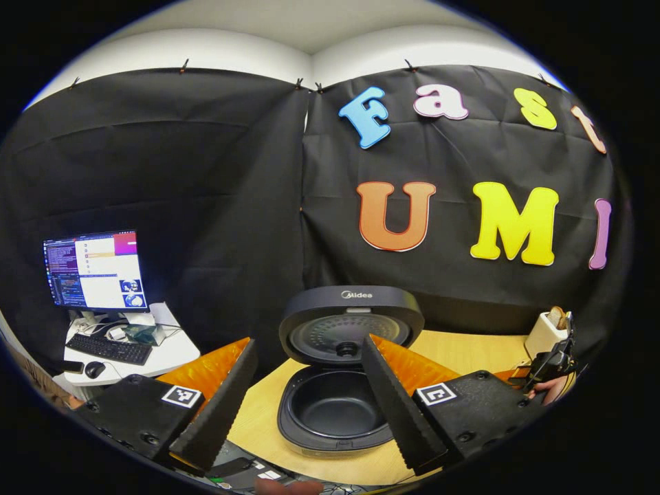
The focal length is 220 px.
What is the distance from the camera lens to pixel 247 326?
0.922m

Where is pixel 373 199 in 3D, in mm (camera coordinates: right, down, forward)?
(181, -221, 860)

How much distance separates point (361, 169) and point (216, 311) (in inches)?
37.81

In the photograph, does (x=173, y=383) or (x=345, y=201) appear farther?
(x=345, y=201)

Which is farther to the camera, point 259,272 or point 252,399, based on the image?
point 259,272

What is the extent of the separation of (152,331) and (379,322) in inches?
25.50

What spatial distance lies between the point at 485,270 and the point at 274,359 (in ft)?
3.672

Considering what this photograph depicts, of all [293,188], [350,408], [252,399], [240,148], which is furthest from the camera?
[293,188]

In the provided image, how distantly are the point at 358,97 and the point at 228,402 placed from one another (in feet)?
3.913

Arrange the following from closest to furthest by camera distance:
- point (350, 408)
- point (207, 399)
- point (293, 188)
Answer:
point (207, 399) < point (350, 408) < point (293, 188)

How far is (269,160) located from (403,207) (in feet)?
2.084

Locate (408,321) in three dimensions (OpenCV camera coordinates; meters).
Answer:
(0.110, 0.114, 0.270)

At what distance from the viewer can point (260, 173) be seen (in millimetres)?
891

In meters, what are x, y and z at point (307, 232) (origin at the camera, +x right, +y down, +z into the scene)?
(-0.107, -0.085, 1.045)

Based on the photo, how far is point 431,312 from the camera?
70.5 cm

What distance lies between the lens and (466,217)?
2.050 ft

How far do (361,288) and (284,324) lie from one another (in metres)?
0.118

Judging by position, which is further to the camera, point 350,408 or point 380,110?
point 380,110

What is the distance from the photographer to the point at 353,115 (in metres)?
0.857

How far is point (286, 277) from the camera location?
102.2cm

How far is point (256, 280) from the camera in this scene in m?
0.930

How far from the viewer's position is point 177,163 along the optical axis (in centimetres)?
62.0

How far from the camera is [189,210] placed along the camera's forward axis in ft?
2.343
